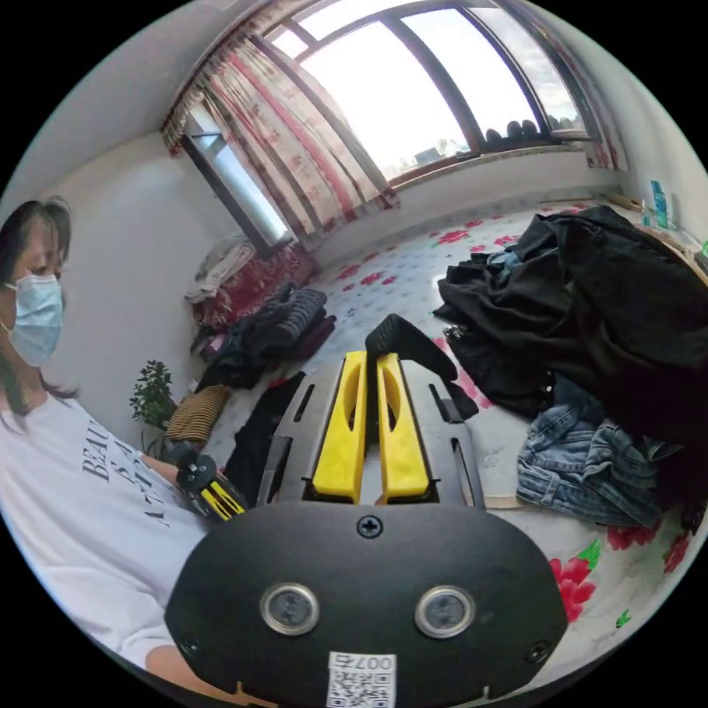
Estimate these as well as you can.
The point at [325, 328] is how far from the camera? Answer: 52.2 inches
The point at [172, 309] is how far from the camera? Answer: 76.8 inches
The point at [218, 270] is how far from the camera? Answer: 75.4 inches
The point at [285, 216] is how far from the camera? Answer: 85.3 inches
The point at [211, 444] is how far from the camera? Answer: 46.5 inches
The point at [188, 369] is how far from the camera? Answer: 81.8 inches
